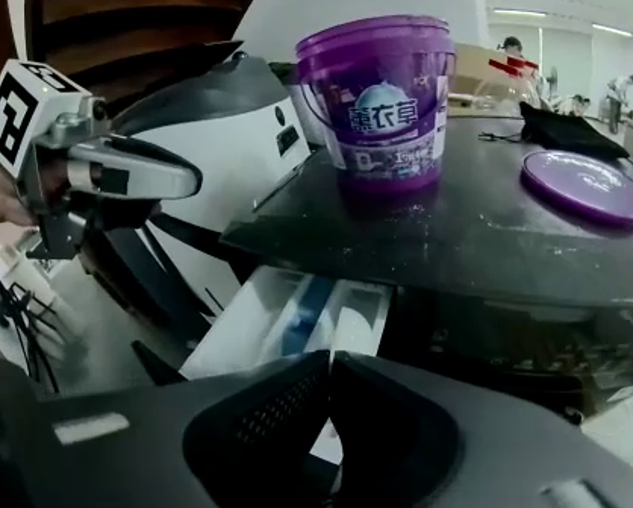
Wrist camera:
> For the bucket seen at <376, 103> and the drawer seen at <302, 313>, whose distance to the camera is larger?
drawer
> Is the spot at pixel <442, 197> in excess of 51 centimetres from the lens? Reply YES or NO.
NO
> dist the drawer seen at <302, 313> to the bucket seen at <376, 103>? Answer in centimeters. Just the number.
20.7
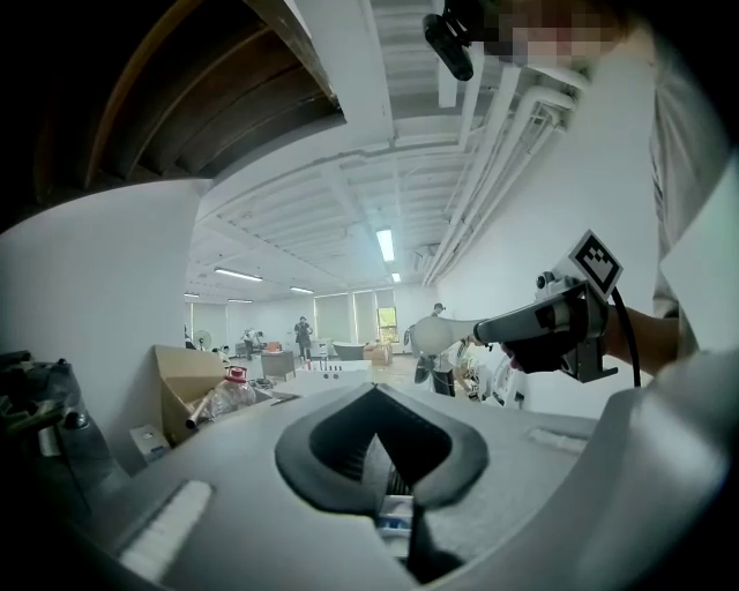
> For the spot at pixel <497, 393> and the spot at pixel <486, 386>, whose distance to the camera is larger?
spot at pixel <486, 386>
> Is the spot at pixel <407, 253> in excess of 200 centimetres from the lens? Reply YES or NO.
YES
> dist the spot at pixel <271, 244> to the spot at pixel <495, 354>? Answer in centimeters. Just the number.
374.5
